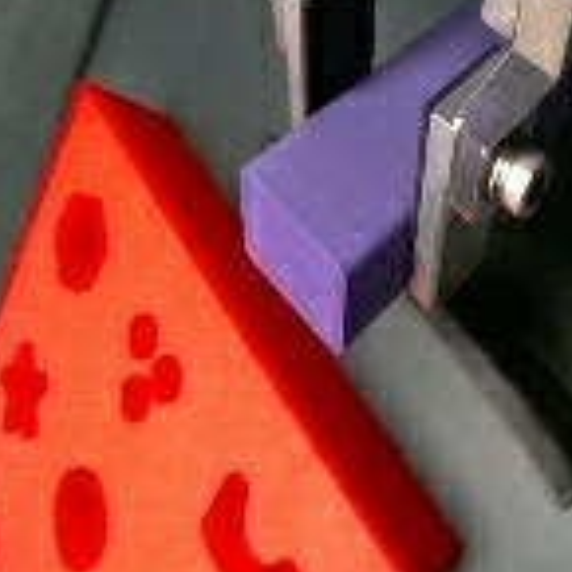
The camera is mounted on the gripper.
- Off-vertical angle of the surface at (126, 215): 90°
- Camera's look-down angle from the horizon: 51°
